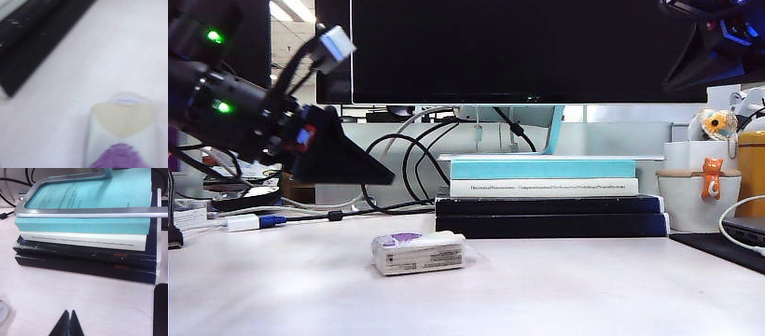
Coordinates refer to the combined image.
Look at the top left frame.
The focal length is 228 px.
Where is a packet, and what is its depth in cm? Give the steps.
Pixel: (122, 149)
Edges: (87, 141), (158, 141)
Apparent size = 158 - 87 = 71 px
Real size ≈ 5.5 cm
Distance = focal length × real size / apparent size = 228 × 5.5 / 71 = 17.7 cm
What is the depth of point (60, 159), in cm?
18.6
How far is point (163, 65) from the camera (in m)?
0.252
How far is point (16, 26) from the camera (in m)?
0.230
